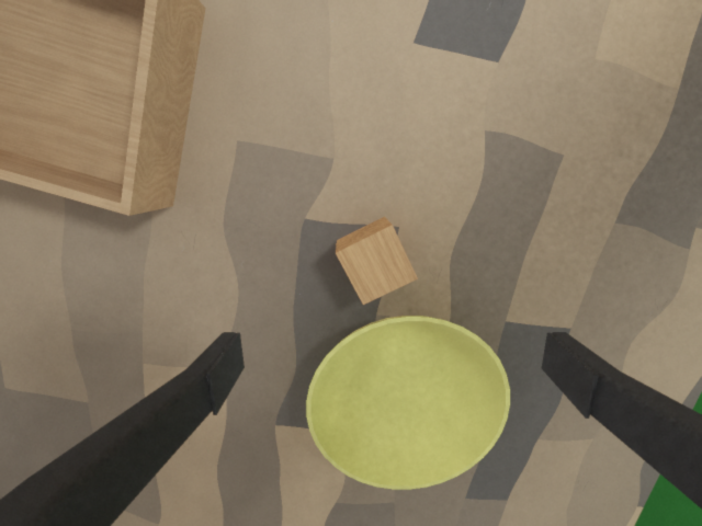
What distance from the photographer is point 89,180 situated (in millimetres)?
214

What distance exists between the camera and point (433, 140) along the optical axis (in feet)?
0.749

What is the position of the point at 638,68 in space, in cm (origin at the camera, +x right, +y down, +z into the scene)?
(19.0, -12.8, 21.9)

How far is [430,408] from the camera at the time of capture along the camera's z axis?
0.280m

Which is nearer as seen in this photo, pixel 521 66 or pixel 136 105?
pixel 136 105

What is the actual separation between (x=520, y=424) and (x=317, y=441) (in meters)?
0.183

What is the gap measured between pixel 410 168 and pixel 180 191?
163 mm

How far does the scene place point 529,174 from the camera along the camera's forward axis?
236mm

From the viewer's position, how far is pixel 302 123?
0.224m

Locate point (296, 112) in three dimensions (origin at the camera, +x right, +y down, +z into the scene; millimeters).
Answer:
(-36, -101, 222)

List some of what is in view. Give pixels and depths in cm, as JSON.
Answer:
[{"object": "cube", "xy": [374, 260], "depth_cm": 21.0}, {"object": "bin", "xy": [91, 98], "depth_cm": 21.4}, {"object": "bowl", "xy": [408, 402], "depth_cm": 28.1}]

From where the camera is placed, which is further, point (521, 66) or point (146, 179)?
point (521, 66)

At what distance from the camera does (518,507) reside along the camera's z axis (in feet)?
1.051

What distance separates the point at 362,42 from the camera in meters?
0.211

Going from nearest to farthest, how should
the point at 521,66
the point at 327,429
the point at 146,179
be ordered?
the point at 146,179 → the point at 521,66 → the point at 327,429

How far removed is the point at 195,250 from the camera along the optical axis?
0.806 feet

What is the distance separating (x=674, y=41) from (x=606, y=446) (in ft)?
1.063

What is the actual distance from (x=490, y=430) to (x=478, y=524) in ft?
0.505
